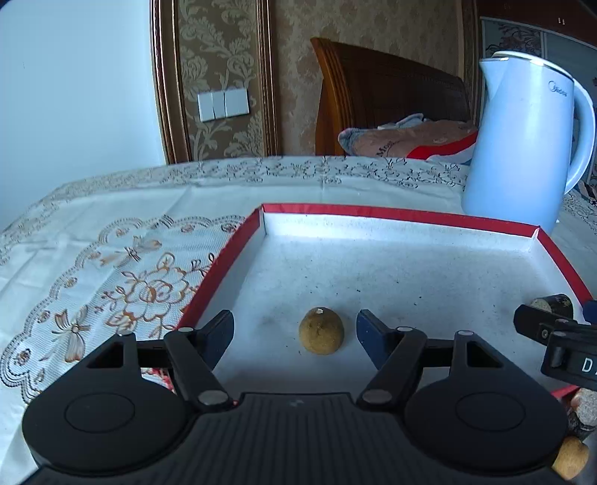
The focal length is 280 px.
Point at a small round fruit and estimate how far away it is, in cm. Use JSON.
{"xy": [321, 331], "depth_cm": 16.0}
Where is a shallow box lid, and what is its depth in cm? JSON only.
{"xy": [223, 257], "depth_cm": 21.1}
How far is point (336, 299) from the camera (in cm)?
21.2
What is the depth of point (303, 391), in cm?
15.0
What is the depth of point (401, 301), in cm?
20.5
